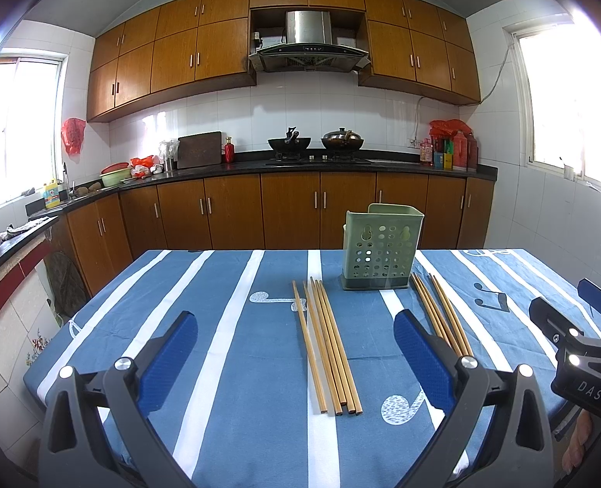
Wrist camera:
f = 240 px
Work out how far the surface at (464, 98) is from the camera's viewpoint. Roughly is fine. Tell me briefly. Relative to the camera, the surface at (464, 98) sits at a depth of 1.4 m.
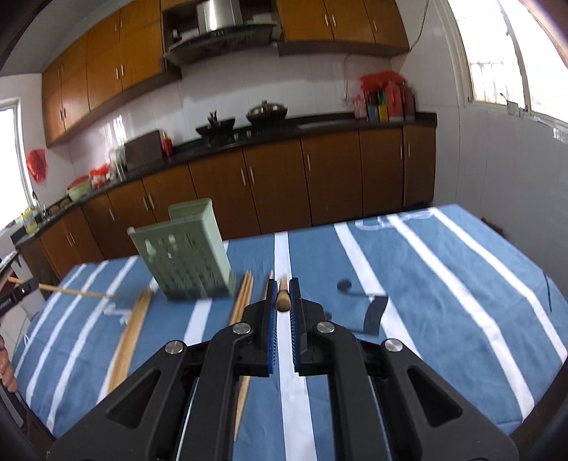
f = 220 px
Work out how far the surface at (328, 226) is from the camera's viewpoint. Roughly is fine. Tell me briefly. Relative to the camera, the surface at (328, 226) sits at a depth of 0.5 m.
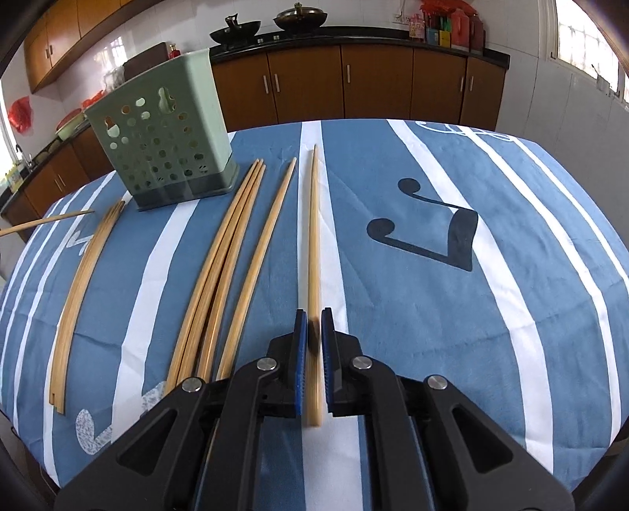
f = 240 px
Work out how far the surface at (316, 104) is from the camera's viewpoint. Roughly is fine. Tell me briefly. Relative to the camera, the surface at (316, 104) sits at a depth of 1.2 m.
